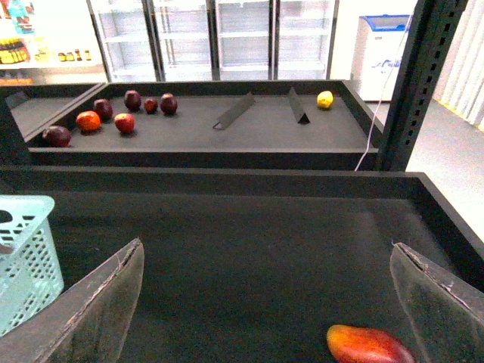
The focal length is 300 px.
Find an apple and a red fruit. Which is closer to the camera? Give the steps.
Apple: pixel (131, 96), depth ~ 137.9 cm
Red fruit: pixel (123, 120), depth ~ 116.6 cm
Compare the depths: 116.6 < 137.9
Closer to the camera: red fruit
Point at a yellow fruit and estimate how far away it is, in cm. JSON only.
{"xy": [325, 97], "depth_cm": 133.8}
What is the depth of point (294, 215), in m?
0.736
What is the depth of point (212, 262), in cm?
61.9
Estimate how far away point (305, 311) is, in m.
0.514
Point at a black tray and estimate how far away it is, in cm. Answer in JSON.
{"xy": [262, 257], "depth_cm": 62.8}
